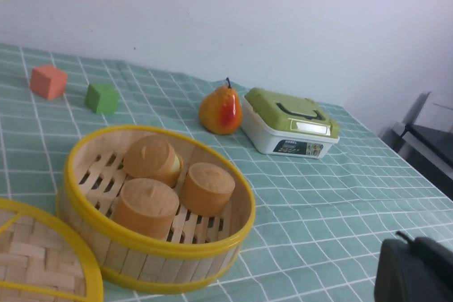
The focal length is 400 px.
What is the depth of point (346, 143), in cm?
102.2
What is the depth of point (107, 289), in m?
0.390
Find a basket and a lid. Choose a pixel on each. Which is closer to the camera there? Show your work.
Basket: pixel (152, 265), depth: about 38.7 cm
Lid: pixel (291, 113), depth: about 77.0 cm
Comparison: 38.7 < 77.0
Closer: basket
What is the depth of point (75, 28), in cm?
73.5
